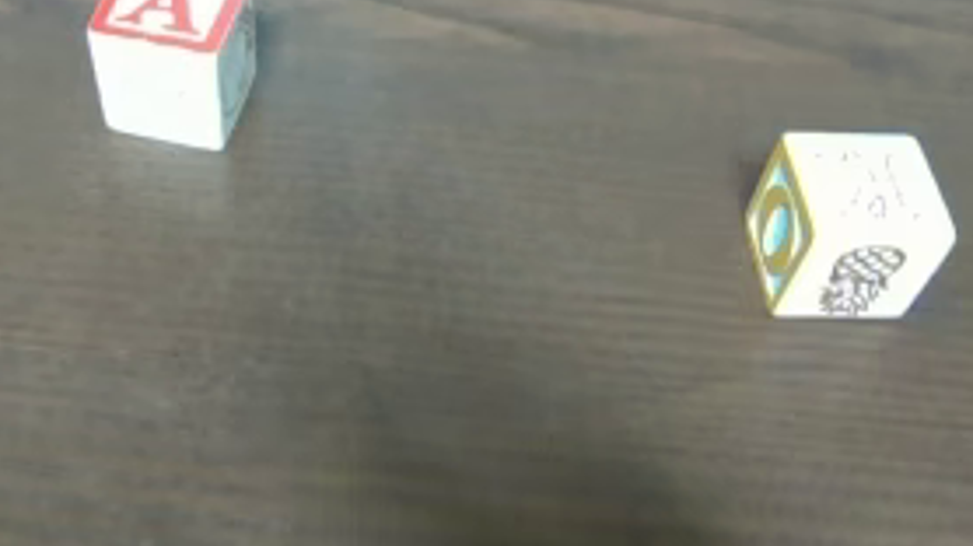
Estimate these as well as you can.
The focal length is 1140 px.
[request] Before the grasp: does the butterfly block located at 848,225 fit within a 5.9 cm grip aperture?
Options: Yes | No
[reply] Yes
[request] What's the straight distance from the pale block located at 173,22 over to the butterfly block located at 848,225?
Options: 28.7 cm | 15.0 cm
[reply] 15.0 cm
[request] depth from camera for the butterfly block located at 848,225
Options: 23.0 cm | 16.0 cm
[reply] 23.0 cm
